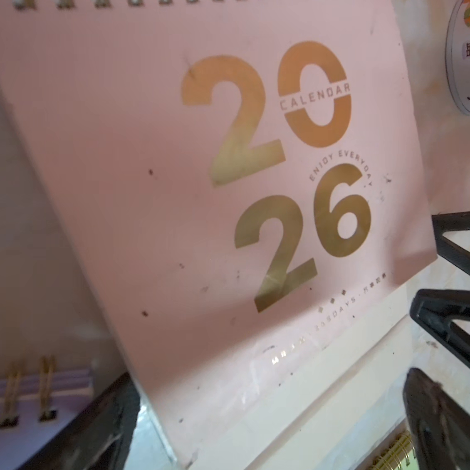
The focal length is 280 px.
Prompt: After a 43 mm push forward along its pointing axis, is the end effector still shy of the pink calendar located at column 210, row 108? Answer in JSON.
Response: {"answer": false}

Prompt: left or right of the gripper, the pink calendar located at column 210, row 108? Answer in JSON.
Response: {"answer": "left"}

